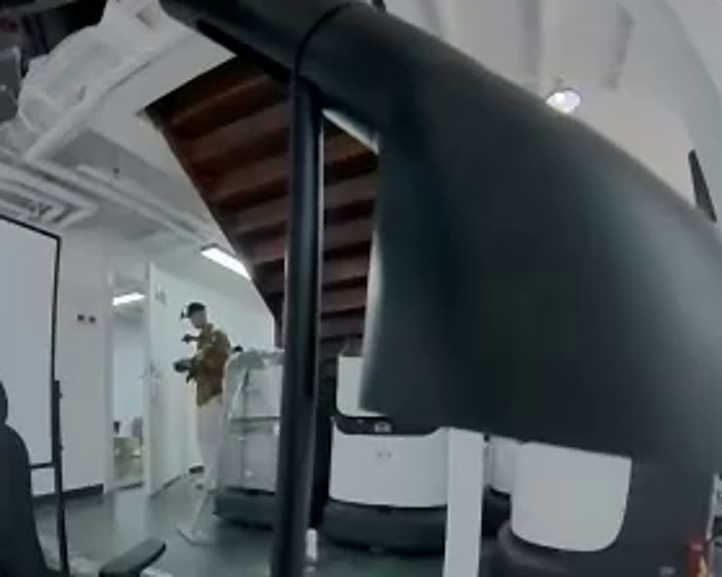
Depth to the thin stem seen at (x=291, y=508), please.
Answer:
0.10 metres
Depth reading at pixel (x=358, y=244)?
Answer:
2.61 metres
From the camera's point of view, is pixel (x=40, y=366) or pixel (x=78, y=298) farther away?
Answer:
pixel (x=78, y=298)
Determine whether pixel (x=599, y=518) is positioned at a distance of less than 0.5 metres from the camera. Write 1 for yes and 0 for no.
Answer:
0
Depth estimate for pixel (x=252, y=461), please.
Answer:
2.03 metres
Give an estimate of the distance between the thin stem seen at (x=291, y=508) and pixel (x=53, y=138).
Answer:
2.54 metres
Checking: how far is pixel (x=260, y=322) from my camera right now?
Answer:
3.92 metres
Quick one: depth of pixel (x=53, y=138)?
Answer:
1.78 metres
